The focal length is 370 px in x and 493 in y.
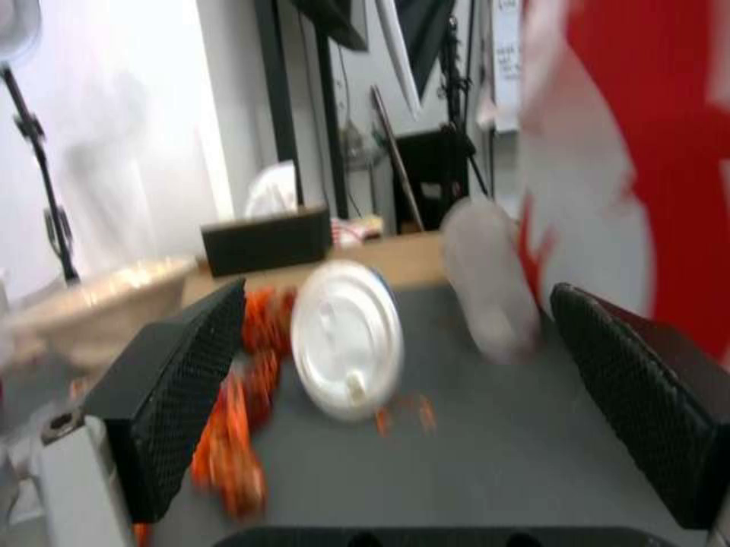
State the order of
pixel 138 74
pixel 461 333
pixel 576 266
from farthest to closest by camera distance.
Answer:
1. pixel 138 74
2. pixel 461 333
3. pixel 576 266

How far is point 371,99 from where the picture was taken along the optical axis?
2661mm

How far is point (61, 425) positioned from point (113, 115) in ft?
3.014

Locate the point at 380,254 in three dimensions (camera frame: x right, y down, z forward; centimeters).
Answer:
(2.6, -2.5, 68.7)

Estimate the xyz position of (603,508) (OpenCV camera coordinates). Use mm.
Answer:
(129, 97, 198)

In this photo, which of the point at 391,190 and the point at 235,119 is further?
the point at 391,190

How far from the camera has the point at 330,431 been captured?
29.1 centimetres

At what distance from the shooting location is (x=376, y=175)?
2020 mm

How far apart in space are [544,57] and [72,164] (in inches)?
38.63

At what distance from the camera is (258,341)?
1.355 ft

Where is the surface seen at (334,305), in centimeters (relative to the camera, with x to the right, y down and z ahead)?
(-2.5, 2.0, 29.2)

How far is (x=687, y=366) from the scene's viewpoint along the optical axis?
0.253 feet

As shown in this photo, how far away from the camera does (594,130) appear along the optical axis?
24.8 centimetres

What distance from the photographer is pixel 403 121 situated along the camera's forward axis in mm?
2680

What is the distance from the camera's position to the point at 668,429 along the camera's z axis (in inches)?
2.97

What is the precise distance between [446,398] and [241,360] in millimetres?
231

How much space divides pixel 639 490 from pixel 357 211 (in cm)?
168.9

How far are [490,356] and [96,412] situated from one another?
0.317 metres

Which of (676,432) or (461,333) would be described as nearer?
(676,432)

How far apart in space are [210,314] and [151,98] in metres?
0.834

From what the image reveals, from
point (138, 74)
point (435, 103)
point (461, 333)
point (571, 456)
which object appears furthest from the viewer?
point (435, 103)

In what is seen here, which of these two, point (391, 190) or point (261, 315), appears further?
point (391, 190)

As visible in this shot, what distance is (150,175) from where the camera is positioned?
77.3cm
